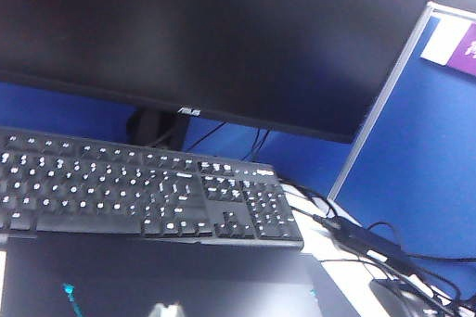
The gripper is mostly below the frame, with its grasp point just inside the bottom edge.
**What forward advance puts the fingertips level with the lid at pixel (210, 290)? A rough figure will do.**
about 0.22 metres

**By how much, and which way, is the lid at pixel (210, 290) off to the side of the gripper? A rough figure will do.**
0.01 metres to the right

